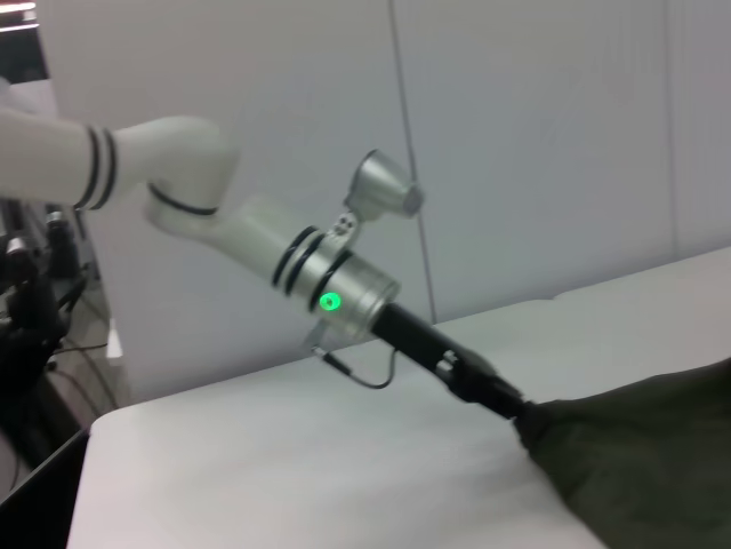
Say whether point (x=639, y=260) is located less than 60 centimeters from the camera that shot this.
(A) Yes
(B) No
=> (B) No
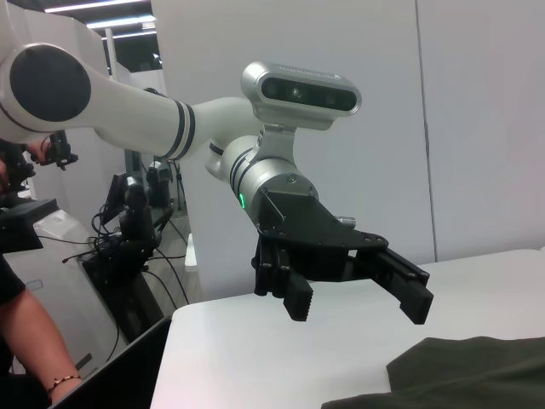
Say whether point (x=490, y=329) is located less than 40 centimeters from the camera that shot this.
(A) No
(B) Yes
=> (A) No
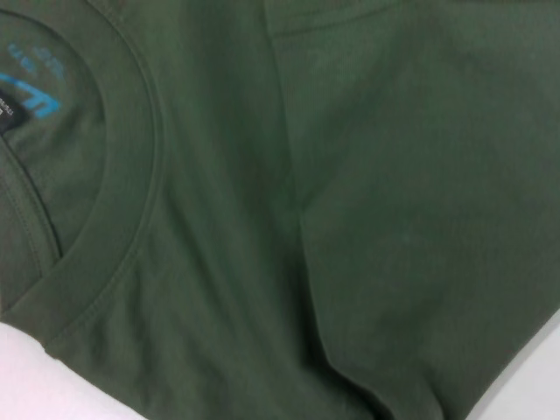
Say whether point (x=383, y=169) is located less than 50 centimeters from the camera that shot this.
(A) Yes
(B) No
=> (A) Yes
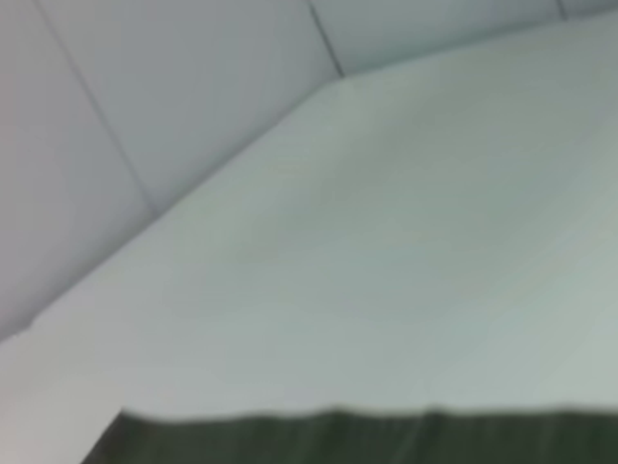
Say whether point (x=280, y=290) is located less than 200 centimeters from the camera that shot this.
(A) Yes
(B) No
=> (A) Yes
